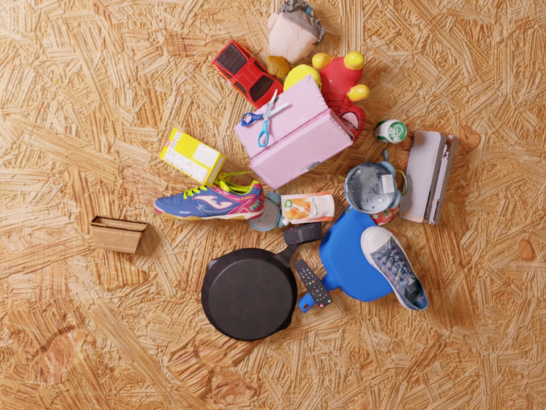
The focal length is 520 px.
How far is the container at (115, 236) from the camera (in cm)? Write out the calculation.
Edge pixels: (90, 223), (144, 231)
True size across the view ≈ 12.1 cm
Size in pixels = √((144 - 90)² + (231 - 223)²) = 55 px
Depth = focal length · true size / size in pixels = 520 · 12.1 / 55 = 114.4 cm
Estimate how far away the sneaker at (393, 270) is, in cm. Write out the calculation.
Edge pixels: (367, 227), (422, 310)
True size across the view ≈ 22.9 cm
Size in pixels = √((422 - 367)² + (310 - 227)²) = 100 px
Depth = focal length · true size / size in pixels = 520 · 22.9 / 100 = 119.1 cm
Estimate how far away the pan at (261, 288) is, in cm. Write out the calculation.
Edge pixels: (202, 285), (322, 237)
True size across the view ≈ 30.3 cm
Size in pixels = √((322 - 202)² + (285 - 237)²) = 129 px
Depth = focal length · true size / size in pixels = 520 · 30.3 / 129 = 122.1 cm
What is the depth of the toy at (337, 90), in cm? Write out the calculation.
Edge pixels: (340, 57), (353, 141)
True size across the view ≈ 18.8 cm
Size in pixels = √((353 - 340)² + (141 - 57)²) = 85 px
Depth = focal length · true size / size in pixels = 520 · 18.8 / 85 = 115.0 cm
